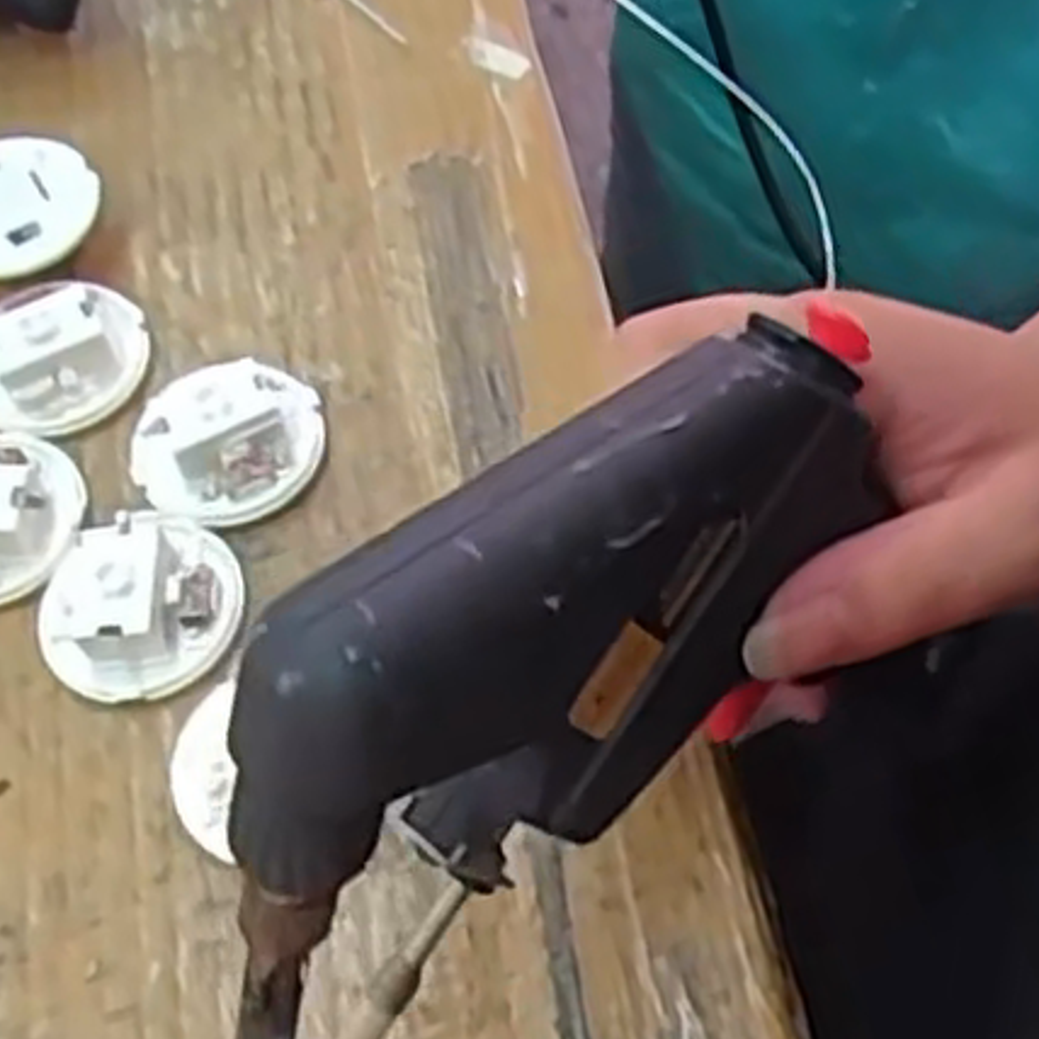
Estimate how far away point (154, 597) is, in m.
0.289
